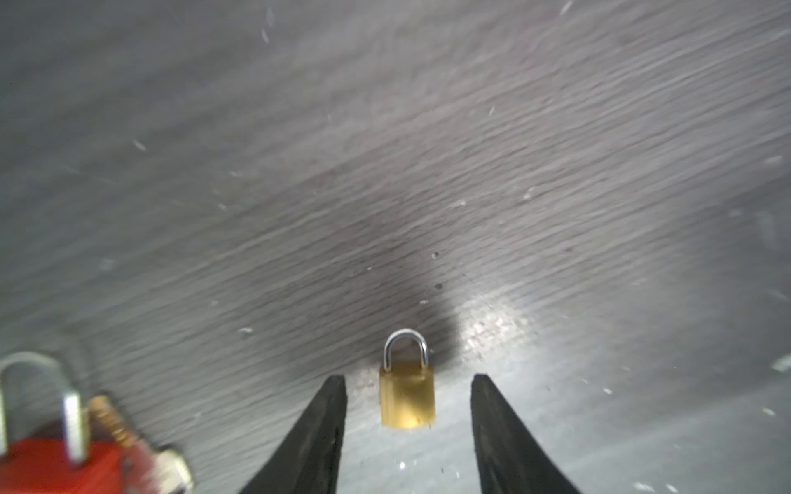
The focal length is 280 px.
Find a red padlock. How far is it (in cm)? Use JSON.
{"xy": [86, 474], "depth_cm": 9.9}
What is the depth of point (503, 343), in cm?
11.1
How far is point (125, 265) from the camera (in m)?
0.10
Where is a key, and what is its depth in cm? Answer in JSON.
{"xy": [157, 474], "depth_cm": 11.2}
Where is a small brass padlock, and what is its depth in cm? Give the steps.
Location: (405, 378)
Edge pixels: (379, 380), (433, 377)
Span in the image = √((433 − 379)² + (380 − 377)²) = 54 px
Actual span ≈ 2.0 cm
Depth = focal length × actual span / span in the image = 280 × 2.0 / 54 = 10.4 cm
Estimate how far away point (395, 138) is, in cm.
9.8
